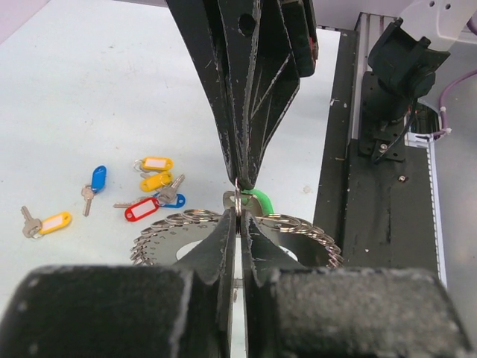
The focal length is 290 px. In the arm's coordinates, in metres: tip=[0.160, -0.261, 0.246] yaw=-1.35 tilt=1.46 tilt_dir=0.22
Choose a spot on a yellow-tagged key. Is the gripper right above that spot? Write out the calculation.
Yellow-tagged key: pixel (55, 223)
Where the gripper would land: (244, 303)
Gap right in the picture ≈ -0.257 m
Gap up in the picture ≈ 0.102 m
Picture right, in the arm's axes = (cos(yaw), sin(yaw)) = (cos(-1.35), sin(-1.35)) = (0.219, -0.976)
Picture up, in the arm's axes = (-sin(yaw), cos(yaw)) = (0.976, 0.219)
Move = gap right × picture right + gap up × picture up = -0.257 × (0.219, -0.976) + 0.102 × (0.976, 0.219) = (0.043, 0.273) m
New position = tip + move = (0.160, -0.261) + (0.043, 0.273) = (0.203, 0.012) m
Length of the move = √(0.043² + 0.273²) = 0.276 m
Lined up (within 0.02 m)? 0.276 ≥ 0.02, so no
